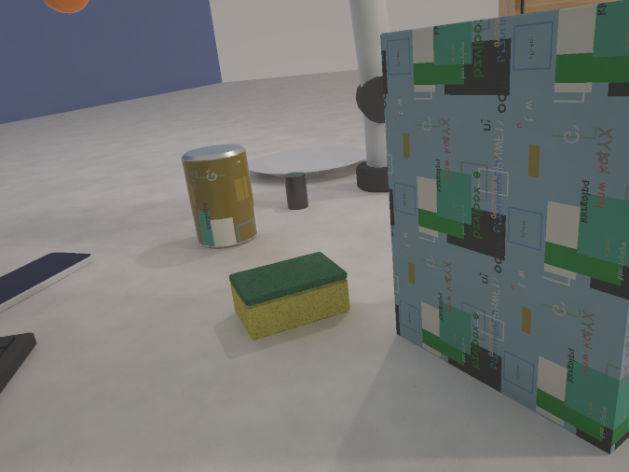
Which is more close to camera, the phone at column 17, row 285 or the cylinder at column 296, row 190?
The phone
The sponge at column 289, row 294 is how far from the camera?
About 38.5 cm
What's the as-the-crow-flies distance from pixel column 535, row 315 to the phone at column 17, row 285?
About 49.7 cm
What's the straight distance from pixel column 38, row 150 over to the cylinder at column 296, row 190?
About 126.7 cm
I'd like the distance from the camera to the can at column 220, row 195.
About 55.7 cm
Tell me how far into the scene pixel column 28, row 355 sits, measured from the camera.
About 40.0 cm
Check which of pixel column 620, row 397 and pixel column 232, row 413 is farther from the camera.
Pixel column 232, row 413
